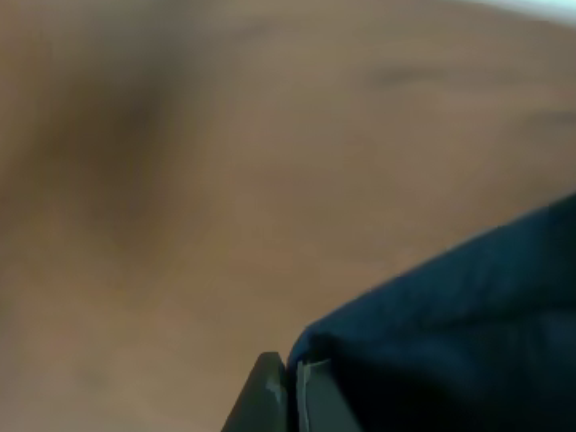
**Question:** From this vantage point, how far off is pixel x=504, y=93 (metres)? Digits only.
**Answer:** 0.296

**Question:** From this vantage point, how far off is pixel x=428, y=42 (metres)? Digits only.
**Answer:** 0.325

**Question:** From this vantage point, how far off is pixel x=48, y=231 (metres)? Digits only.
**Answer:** 0.314

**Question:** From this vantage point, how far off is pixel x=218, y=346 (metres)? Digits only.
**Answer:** 0.260

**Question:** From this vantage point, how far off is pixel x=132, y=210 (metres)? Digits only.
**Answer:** 0.309

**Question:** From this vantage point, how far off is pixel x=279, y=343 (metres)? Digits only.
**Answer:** 0.255

